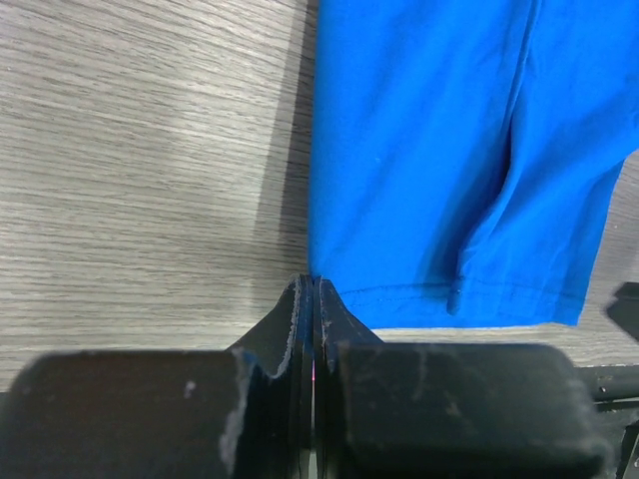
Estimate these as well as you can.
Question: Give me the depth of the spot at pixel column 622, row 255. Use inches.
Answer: Its depth is about 11.0in.

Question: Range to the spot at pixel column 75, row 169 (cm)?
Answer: I'd say 13.3cm.

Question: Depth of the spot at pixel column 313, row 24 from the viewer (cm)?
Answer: 15.5cm or so.

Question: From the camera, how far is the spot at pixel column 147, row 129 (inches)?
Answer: About 5.5in from the camera.

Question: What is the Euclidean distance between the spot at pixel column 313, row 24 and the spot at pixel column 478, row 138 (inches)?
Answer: ~3.8in

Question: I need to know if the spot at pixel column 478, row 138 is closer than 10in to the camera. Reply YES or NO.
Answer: YES

